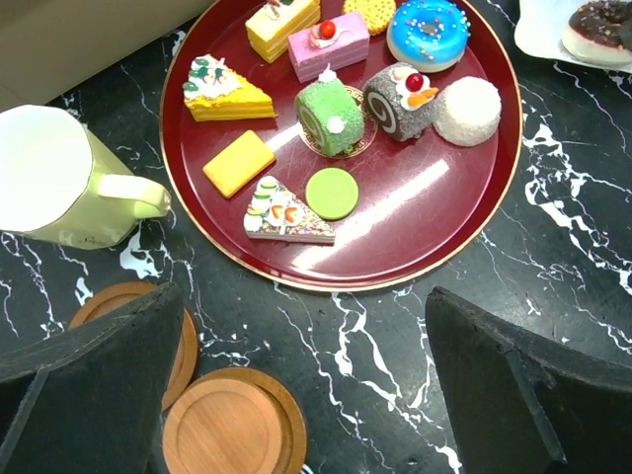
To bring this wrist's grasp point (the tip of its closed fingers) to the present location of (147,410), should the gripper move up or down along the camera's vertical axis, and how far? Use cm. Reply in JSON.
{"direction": "down", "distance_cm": 2.9}

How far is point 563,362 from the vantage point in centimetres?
8.0

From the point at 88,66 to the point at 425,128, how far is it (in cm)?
29.9

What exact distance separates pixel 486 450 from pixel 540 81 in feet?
1.252

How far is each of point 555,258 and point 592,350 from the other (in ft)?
0.255

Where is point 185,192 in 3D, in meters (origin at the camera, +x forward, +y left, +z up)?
(0.352, 0.108, 0.037)

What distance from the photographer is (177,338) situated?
144 millimetres

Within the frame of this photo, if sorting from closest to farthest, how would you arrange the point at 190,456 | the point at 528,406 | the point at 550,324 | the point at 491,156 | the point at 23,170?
the point at 528,406 < the point at 23,170 < the point at 190,456 < the point at 550,324 < the point at 491,156

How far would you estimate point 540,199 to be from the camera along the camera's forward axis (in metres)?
0.366

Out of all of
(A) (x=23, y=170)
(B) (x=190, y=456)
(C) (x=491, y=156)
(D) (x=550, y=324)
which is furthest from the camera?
(C) (x=491, y=156)

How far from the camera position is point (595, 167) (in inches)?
14.58

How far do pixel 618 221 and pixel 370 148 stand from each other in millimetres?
218

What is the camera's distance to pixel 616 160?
1.218 ft

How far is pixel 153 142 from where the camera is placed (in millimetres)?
381

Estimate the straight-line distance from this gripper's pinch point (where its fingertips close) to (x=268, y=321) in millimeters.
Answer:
210

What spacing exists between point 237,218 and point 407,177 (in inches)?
5.87

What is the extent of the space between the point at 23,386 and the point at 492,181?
14.20 inches

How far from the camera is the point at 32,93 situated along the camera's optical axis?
35.6 centimetres

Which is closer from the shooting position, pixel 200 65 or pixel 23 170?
pixel 23 170

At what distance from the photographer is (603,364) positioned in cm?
8.2

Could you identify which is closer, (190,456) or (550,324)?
(190,456)

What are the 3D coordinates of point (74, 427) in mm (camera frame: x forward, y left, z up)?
(80, 46, -36)

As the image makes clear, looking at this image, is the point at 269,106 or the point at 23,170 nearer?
the point at 23,170

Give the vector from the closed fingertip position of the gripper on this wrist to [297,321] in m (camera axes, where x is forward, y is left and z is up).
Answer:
(0.200, 0.010, -0.050)

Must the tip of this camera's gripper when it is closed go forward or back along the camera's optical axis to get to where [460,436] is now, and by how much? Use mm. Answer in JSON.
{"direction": "back", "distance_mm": 34}

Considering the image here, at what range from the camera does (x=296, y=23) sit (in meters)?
0.366

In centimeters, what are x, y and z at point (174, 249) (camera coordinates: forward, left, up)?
(36.2, 12.1, -1.1)
